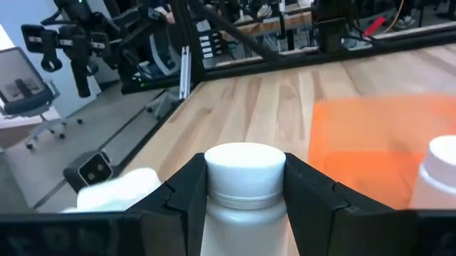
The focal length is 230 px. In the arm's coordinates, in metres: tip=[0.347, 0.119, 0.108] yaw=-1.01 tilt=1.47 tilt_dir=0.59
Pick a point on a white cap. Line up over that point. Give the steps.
White cap: pixel (244, 186)
Where the gripper would land: (247, 167)
Gap right in the picture ≈ -0.002 m
Gap up in the picture ≈ -0.018 m
Picture right, in the arm's axes = (cos(yaw), sin(yaw)) = (cos(-1.01), sin(-1.01)) = (0.532, -0.847)
Picture up, in the arm's axes = (-sin(yaw), cos(yaw)) = (0.847, 0.532)
Move = gap right × picture right + gap up × picture up = -0.002 × (0.532, -0.847) + (-0.018) × (0.847, 0.532) = (-0.016, -0.008) m
Target = tip + move = (0.347, 0.119) + (-0.016, -0.008) = (0.331, 0.111) m
Length of the move = √((-0.016)² + (-0.008)²) = 0.018 m
Lined up to begin with (within 0.02 m)? 0.018 < 0.02, so yes
